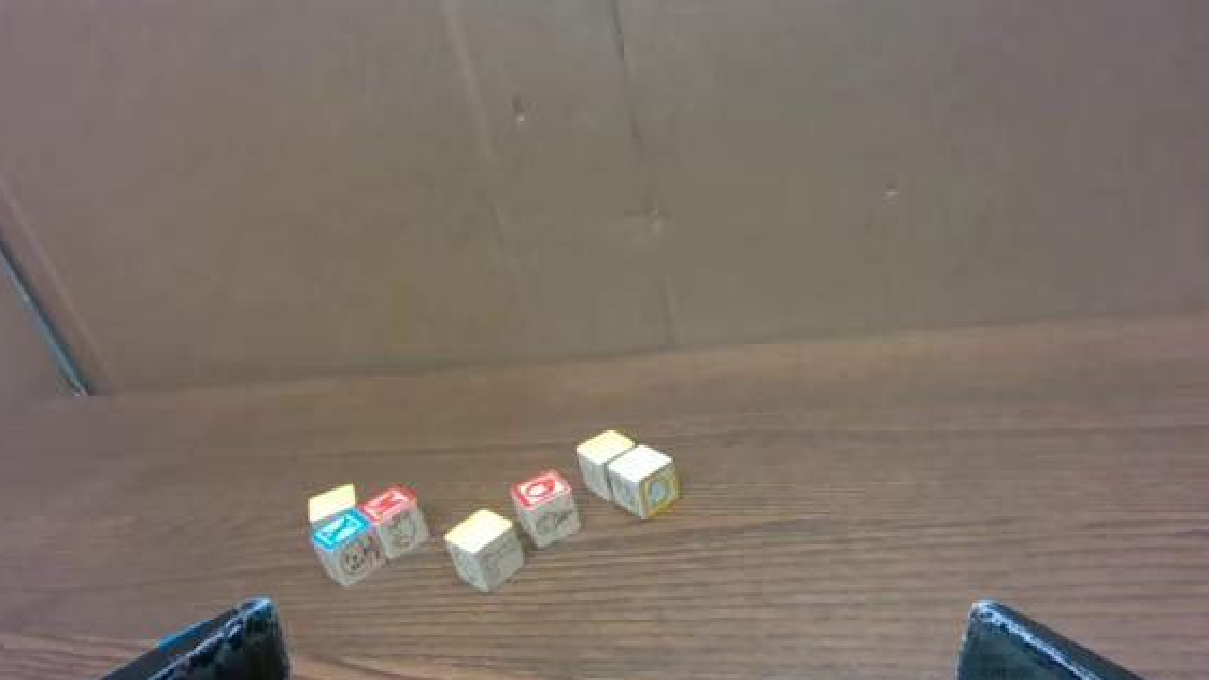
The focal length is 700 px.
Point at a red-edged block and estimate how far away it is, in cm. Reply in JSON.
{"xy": [392, 508], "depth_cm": 44.1}
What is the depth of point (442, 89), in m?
0.60
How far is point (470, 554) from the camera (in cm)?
38.9
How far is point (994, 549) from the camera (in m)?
0.35
